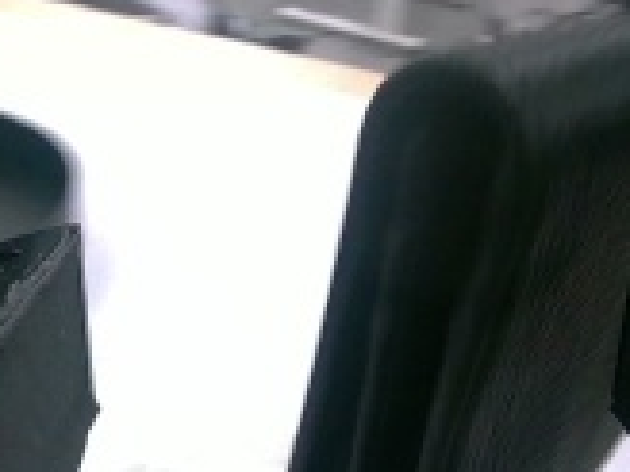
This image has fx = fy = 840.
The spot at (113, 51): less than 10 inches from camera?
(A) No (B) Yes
(A) No
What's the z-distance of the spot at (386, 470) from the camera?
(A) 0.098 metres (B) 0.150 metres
(A) 0.098 metres
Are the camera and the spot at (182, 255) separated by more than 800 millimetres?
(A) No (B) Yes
(A) No
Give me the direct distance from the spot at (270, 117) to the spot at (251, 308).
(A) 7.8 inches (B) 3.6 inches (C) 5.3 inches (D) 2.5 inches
(A) 7.8 inches
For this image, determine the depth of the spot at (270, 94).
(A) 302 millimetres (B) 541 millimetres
(B) 541 millimetres
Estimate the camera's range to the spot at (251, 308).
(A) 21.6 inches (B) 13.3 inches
(B) 13.3 inches
